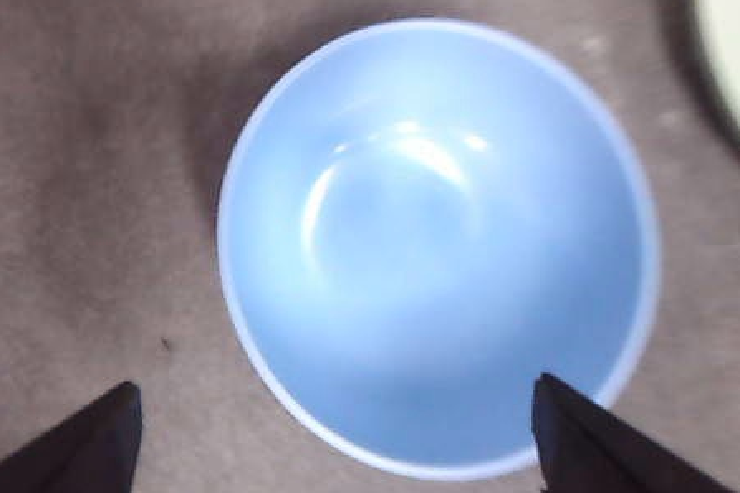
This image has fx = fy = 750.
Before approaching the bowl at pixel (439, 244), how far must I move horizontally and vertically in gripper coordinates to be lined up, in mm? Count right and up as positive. (35, -34)
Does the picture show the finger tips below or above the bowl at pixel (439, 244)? below
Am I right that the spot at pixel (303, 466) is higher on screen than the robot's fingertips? no
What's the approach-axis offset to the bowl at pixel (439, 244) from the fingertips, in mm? 149
